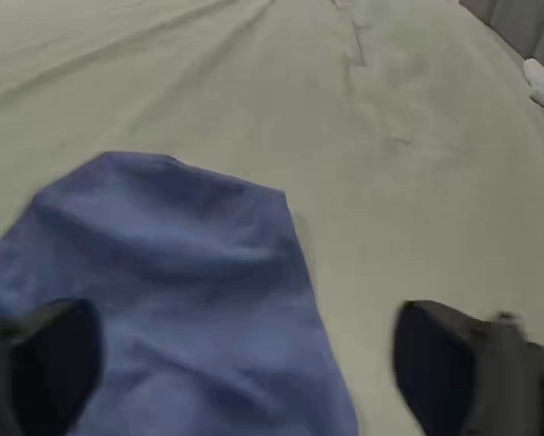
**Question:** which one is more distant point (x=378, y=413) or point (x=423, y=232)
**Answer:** Point (x=423, y=232).

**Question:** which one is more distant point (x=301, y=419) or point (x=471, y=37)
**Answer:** Point (x=471, y=37).

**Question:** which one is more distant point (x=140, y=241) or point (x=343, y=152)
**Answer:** Point (x=343, y=152).

